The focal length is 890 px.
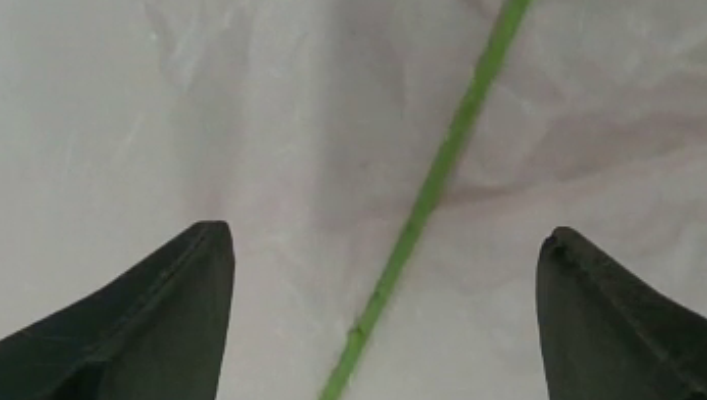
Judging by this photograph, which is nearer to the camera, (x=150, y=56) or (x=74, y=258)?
(x=150, y=56)

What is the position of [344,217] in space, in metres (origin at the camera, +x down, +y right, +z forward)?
(0.004, -0.002, 0.245)

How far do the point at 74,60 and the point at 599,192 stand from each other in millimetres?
143

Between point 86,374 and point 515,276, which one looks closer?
point 86,374

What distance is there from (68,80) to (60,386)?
17.0cm

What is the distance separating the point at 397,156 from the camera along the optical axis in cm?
23.8

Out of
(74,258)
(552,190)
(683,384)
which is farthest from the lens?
(74,258)

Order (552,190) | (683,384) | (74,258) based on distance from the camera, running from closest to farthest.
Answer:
(683,384) → (552,190) → (74,258)

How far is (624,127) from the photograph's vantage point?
0.741ft

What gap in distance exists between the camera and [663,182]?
226mm

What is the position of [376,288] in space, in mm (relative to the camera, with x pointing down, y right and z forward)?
(24, 7, 248)

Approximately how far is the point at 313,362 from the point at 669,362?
178 millimetres

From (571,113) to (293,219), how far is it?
0.266 ft

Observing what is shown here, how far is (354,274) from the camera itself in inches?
9.82

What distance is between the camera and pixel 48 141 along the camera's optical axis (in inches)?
9.56

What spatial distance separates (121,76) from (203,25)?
26 mm

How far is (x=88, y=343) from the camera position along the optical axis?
0.313 feet

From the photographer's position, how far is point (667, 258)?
23.0cm

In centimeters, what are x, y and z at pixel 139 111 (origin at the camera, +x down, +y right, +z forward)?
(-2.4, -5.7, 24.0)

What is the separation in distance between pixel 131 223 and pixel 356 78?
2.98 inches

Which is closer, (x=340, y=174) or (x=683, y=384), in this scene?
(x=683, y=384)

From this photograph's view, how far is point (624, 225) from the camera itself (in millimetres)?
231

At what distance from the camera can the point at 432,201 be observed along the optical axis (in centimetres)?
23.9
